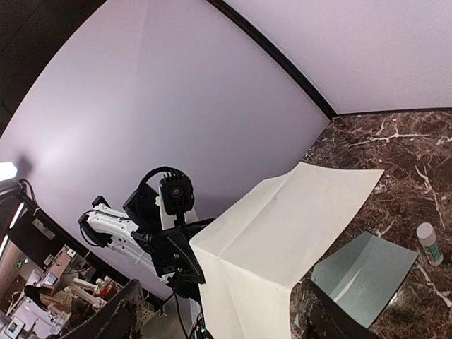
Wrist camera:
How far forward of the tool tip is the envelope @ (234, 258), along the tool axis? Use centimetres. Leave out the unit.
7.8
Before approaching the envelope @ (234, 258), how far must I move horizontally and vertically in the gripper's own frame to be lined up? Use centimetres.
right: 1.2, down: 5.9
